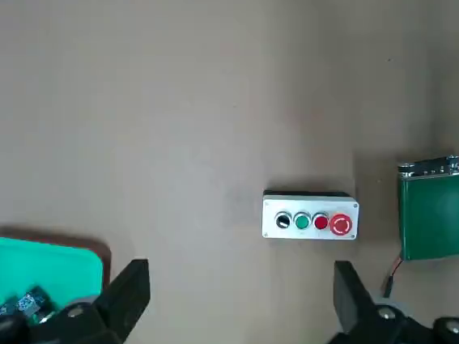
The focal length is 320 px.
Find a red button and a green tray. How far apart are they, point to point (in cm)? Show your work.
Red button: pixel (341, 222), depth ≈ 54.0 cm
Green tray: pixel (67, 272), depth ≈ 62.4 cm
Gap in the image plane ≈ 53.9 cm
Depth gap = 62.4 − 54.0 = 8.4 cm
Distance = √(gap in the image plane² + depth gap²) = √(53.9² + 8.4²) = 54.6 cm
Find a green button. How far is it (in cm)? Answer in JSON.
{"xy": [303, 220], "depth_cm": 54.9}
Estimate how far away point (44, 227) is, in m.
0.625
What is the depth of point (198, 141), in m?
0.602
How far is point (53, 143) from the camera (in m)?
0.600
